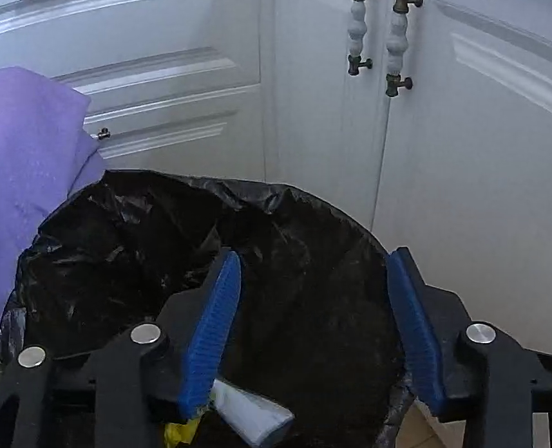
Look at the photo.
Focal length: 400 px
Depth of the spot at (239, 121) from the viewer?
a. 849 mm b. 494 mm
a. 849 mm
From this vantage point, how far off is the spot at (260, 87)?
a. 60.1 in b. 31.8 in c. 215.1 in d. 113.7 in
b. 31.8 in
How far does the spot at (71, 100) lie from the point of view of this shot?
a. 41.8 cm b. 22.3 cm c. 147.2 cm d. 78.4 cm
a. 41.8 cm
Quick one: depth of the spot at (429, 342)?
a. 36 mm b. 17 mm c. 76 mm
c. 76 mm
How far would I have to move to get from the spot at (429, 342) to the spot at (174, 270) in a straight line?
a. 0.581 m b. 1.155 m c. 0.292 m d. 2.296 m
c. 0.292 m
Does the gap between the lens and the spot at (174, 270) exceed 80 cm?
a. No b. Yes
a. No
